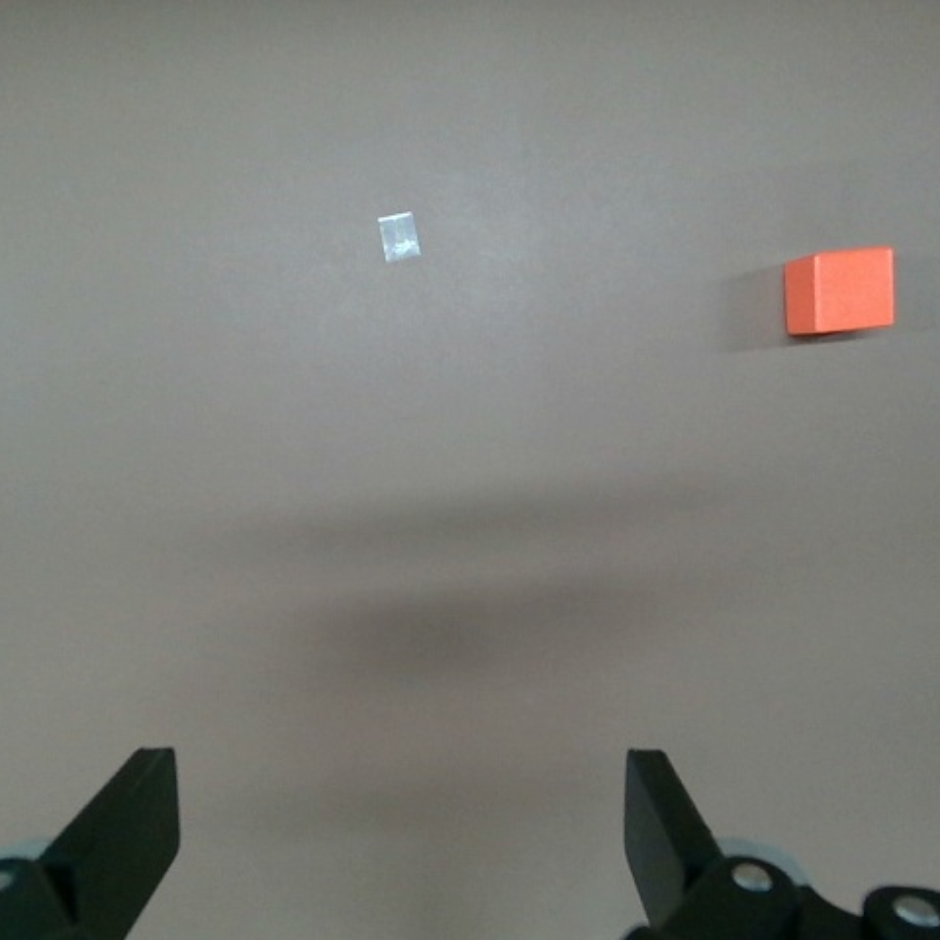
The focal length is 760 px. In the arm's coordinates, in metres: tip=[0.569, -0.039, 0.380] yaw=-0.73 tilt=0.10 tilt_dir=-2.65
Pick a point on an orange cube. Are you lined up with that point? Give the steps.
Orange cube: pixel (841, 292)
Going straight down, the gripper lands at: (457, 465)
Error right in the image ≈ 0.249 m
Error up in the image ≈ 0.114 m
Image right, in the arm's axes = (cos(yaw), sin(yaw)) = (cos(-0.73), sin(-0.73)) = (0.745, -0.667)
Image up, in the arm's axes = (-sin(yaw), cos(yaw)) = (0.667, 0.745)
Move = error right * image right + error up * image up = 0.249 * (0.745, -0.667) + 0.114 * (0.667, 0.745) = (0.262, -0.081) m
Target = tip + move = (0.569, -0.039) + (0.262, -0.081) = (0.831, -0.120) m
Length of the move = sqrt(0.262^2 + (-0.081)^2) = 0.274 m
Lined up (within 0.02 m)? 0.274 >= 0.02, so no
